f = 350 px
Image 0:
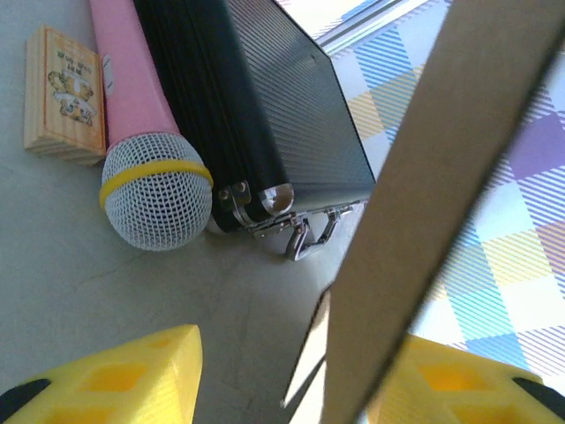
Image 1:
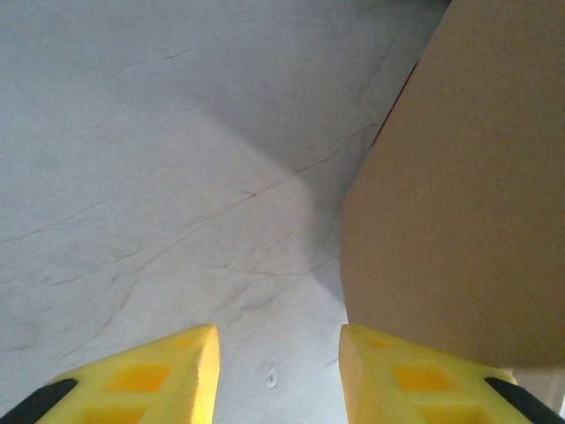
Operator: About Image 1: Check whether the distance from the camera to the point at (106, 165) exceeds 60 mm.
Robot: Yes.
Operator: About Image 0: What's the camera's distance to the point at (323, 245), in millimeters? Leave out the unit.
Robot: 377
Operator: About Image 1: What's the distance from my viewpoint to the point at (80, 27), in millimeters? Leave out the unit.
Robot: 156
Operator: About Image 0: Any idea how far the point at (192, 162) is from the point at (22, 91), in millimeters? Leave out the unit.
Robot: 82
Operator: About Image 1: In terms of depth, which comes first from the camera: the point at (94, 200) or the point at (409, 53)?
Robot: point at (94, 200)
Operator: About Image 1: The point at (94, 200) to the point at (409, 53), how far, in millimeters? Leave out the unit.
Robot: 224
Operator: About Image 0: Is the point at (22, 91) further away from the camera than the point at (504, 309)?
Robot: No.
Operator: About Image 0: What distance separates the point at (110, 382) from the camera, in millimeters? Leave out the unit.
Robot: 72
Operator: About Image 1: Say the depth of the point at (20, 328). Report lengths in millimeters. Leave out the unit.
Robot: 133
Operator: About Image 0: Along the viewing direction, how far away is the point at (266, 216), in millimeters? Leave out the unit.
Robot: 200
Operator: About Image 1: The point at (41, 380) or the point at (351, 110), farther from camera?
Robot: point at (351, 110)
